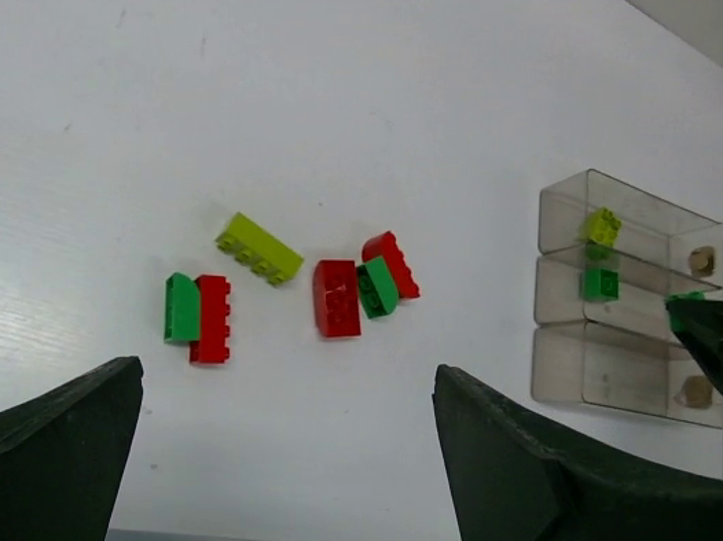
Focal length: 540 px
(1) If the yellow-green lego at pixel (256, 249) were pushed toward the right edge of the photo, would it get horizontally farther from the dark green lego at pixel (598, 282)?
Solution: No
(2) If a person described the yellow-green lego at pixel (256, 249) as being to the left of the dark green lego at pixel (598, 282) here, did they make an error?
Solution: No
